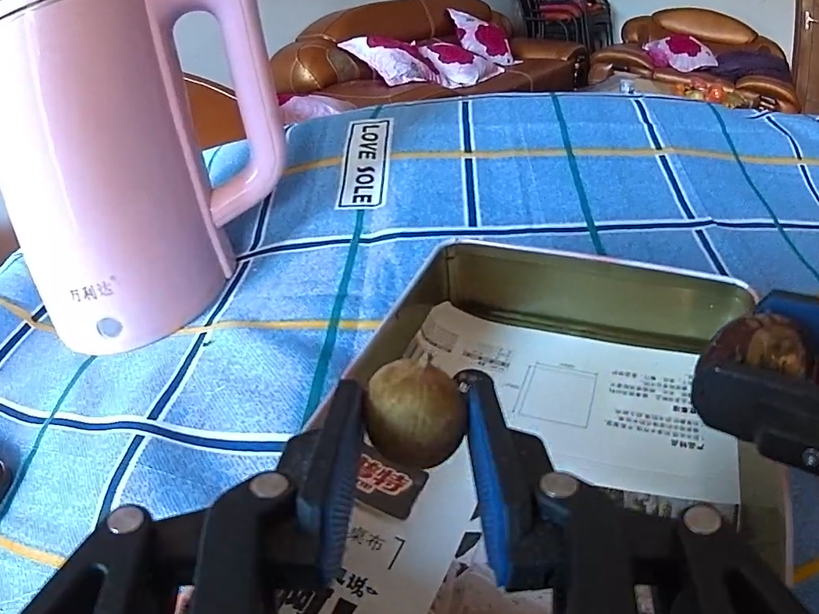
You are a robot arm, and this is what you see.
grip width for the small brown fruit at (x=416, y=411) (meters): 0.023
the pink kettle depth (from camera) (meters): 0.221
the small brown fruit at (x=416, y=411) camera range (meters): 0.107
